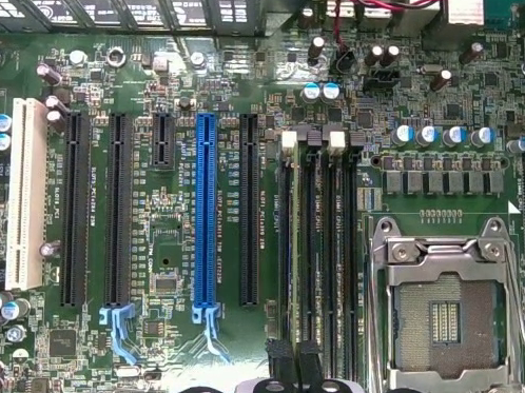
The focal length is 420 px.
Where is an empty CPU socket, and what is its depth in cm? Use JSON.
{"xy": [443, 312], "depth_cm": 20.3}
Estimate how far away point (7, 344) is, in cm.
19.4
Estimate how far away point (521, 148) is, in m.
0.209
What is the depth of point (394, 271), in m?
0.199
